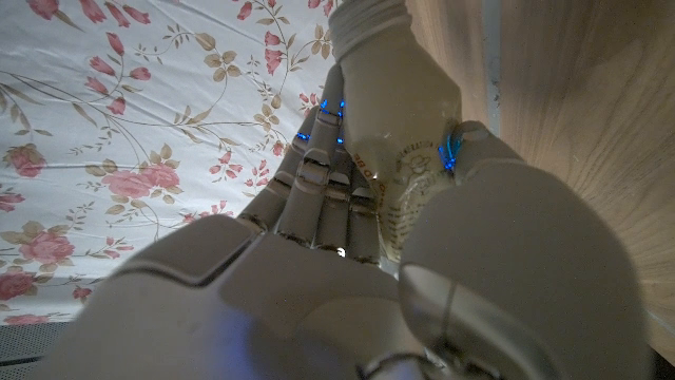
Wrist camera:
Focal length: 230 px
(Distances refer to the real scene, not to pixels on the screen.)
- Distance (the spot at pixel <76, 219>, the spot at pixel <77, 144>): 13.4 cm
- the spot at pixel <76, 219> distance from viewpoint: 39.4 cm
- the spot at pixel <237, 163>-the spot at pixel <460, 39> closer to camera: the spot at pixel <460, 39>
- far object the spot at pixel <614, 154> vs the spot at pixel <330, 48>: the spot at pixel <330, 48>
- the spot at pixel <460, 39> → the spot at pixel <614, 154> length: 18.0 cm
